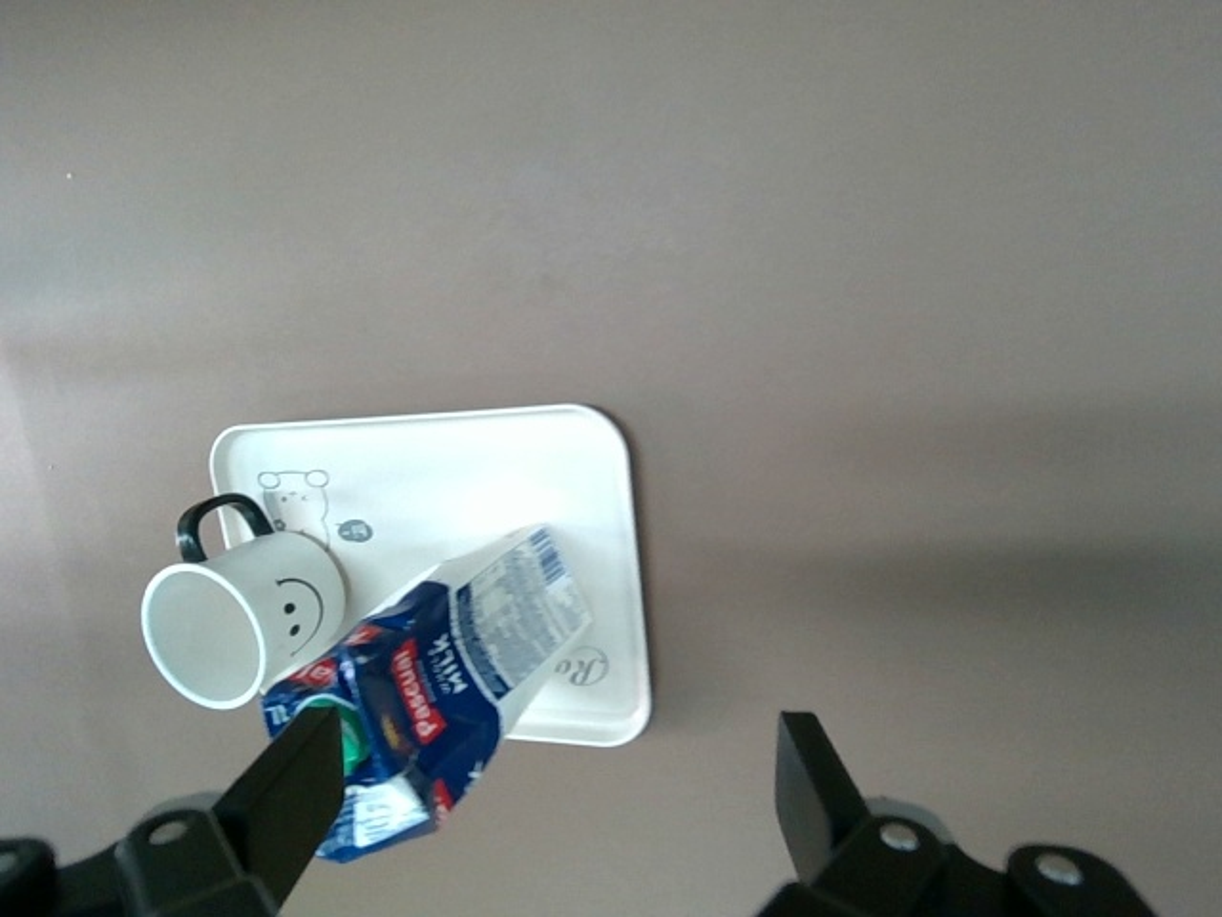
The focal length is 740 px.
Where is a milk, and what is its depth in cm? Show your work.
Position in the image: (430, 671)
Endpoints: (375, 614), (486, 766)
Size in pixels = sqrt((486 - 375)^2 + (766 - 614)^2) = 188 px
Physical size ≈ 9.0 cm
Distance from the camera = focal length * physical size / size in pixels = 740 * 9.0 / 188 = 35.4 cm
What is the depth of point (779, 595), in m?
0.426
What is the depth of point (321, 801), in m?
0.140
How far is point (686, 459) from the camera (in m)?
0.425
